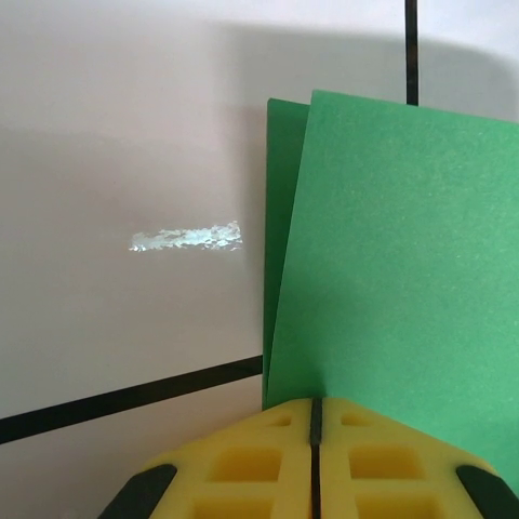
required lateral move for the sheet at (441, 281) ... right
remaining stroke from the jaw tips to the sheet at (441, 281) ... 1.0 centimetres
